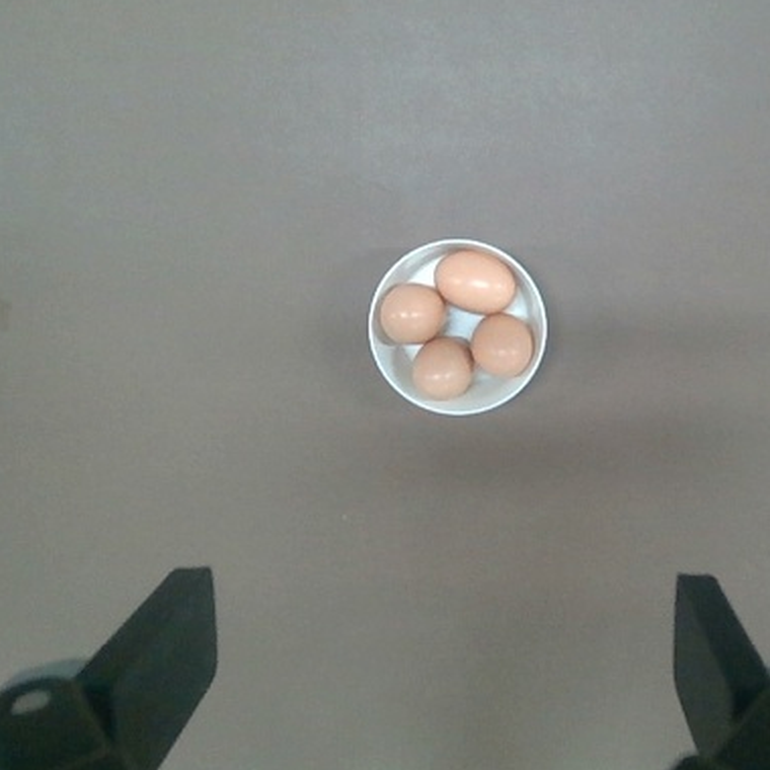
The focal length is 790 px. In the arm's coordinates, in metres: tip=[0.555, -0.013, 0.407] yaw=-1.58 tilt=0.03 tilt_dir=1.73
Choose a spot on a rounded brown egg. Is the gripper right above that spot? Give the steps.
Rounded brown egg: at (501, 339)
Where the gripper would land: (496, 329)
Offset right in the image ~ 0.003 m
Offset up in the image ~ -0.006 m
Image right, in the arm's axes = (cos(yaw), sin(yaw)) = (cos(-1.58), sin(-1.58)) = (-0.009, -1.000)
Image up, in the arm's axes = (-sin(yaw), cos(yaw)) = (1.000, -0.009)
Move = offset right * image right + offset up * image up = 0.003 * (-0.009, -1.000) + (-0.006) * (1.000, -0.009) = (-0.006, -0.003) m
New position = tip + move = (0.555, -0.013) + (-0.006, -0.003) = (0.549, -0.016) m
Distance to move = sqrt((-0.006)**2 + (-0.003)**2) = 0.007 m
Lined up (within 0.02 m)? 0.007 < 0.02, so yes
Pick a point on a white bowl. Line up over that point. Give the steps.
White bowl: at (414, 268)
Where the gripper would land: (496, 329)
Offset right in the image ~ -0.057 m
Offset up in the image ~ 0.040 m
Image right, in the arm's axes = (cos(yaw), sin(yaw)) = (cos(-1.58), sin(-1.58)) = (-0.009, -1.000)
Image up, in the arm's axes = (-sin(yaw), cos(yaw)) = (1.000, -0.009)
Move = offset right * image right + offset up * image up = -0.057 * (-0.009, -1.000) + 0.040 * (1.000, -0.009) = (0.041, 0.057) m
New position = tip + move = (0.555, -0.013) + (0.041, 0.057) = (0.596, 0.044) m
Distance to move = sqrt(0.041**2 + 0.057**2) = 0.070 m
Lined up already (within 0.02 m)? 0.070 >= 0.02, so no
